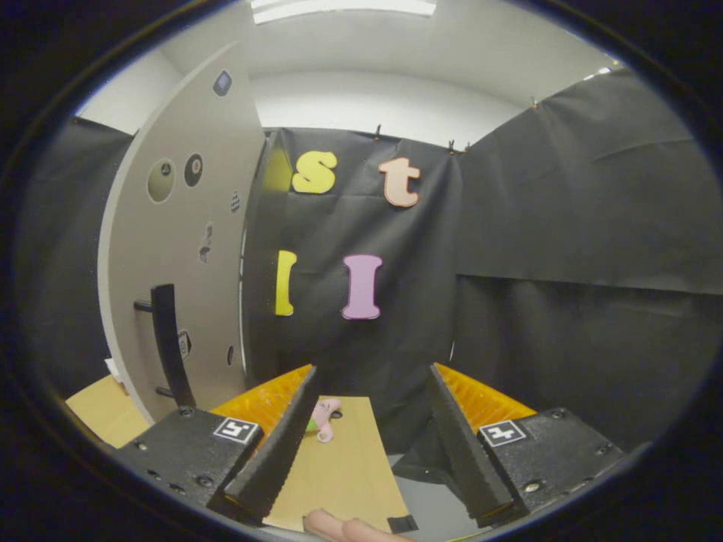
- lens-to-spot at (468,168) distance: 40.9 in
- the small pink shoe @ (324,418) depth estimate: 26.1 in
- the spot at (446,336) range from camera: 43.9 in
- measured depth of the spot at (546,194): 22.6 in
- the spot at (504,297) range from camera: 31.2 in
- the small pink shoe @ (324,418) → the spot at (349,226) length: 34.5 in
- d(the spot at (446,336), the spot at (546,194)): 33.8 in
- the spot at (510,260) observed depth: 29.7 in
